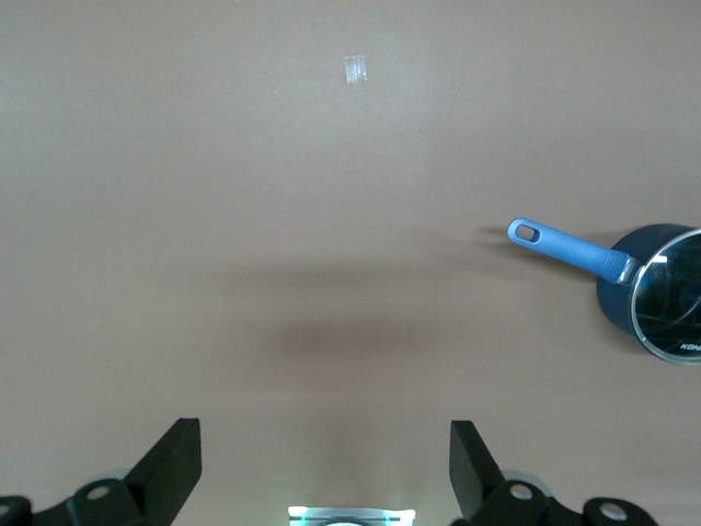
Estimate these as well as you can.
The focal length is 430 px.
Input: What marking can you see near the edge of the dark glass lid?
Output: There is white lettering, partly cut off, that starts with "KON".
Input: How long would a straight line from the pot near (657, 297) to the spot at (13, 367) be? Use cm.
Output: ~89 centimeters
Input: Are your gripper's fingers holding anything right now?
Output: No, they're empty.
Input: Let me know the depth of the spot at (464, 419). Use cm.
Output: ~62 centimeters
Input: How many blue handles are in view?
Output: There is one blue handle.
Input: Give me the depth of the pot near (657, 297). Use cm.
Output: ~55 centimeters
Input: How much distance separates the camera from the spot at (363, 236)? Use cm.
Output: ~56 centimeters
